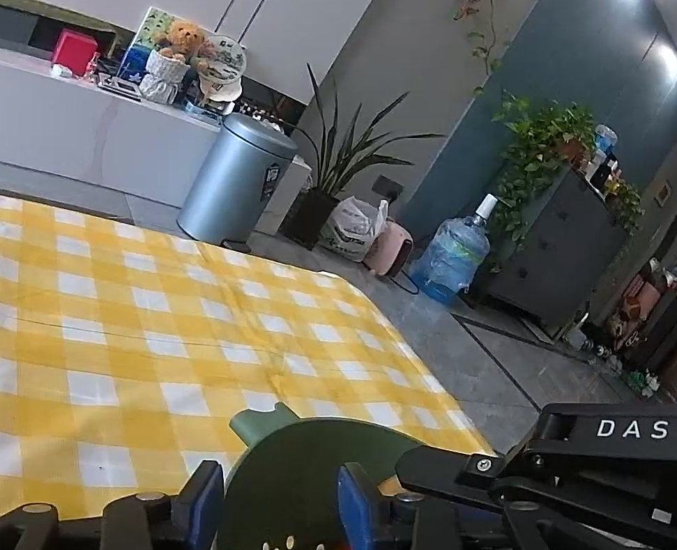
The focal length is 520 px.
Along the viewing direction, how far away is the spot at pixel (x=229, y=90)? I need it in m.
Approximately 1.783 m

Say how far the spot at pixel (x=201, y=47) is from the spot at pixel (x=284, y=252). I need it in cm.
Approximately 82.5 cm

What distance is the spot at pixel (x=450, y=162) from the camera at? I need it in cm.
Approximately 255.3 cm

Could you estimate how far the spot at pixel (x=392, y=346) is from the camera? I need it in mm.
Approximately 583 mm

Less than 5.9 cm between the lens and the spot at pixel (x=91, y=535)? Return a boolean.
False

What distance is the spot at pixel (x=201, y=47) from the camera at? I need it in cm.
Approximately 168.1 cm

